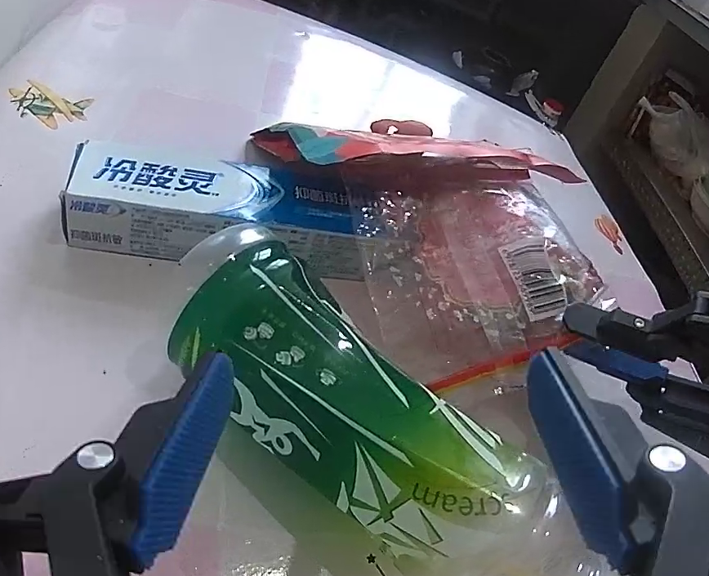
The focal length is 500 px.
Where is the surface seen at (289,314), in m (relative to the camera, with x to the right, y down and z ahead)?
(-0.022, 0.009, 0.171)

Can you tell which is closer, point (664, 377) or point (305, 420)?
point (305, 420)

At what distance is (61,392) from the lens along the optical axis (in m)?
0.181

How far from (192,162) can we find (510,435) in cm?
21.9

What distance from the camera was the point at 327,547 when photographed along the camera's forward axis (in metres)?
0.182

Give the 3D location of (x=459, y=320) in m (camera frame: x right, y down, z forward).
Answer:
(0.050, 0.016, 0.240)

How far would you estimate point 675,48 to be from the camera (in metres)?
0.818

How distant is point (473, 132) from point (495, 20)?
3.408ft

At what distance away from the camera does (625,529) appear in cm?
6.6

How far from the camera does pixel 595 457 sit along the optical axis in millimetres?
81

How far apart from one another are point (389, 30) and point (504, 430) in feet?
4.412

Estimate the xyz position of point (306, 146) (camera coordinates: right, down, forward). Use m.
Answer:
(-0.024, -0.070, 0.244)

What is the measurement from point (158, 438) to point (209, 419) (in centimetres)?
1.9

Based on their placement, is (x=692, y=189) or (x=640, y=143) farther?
(x=640, y=143)

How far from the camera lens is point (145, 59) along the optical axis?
1.136 ft

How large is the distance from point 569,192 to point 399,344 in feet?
0.975

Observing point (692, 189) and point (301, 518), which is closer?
point (301, 518)

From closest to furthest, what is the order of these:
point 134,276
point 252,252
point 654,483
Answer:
point 654,483 → point 252,252 → point 134,276

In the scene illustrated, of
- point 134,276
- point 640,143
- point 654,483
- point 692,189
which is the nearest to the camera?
point 654,483

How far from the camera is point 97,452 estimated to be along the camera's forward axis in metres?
0.079

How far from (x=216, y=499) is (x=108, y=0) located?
1.488 ft

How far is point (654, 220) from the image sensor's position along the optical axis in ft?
2.763

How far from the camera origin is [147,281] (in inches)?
9.13
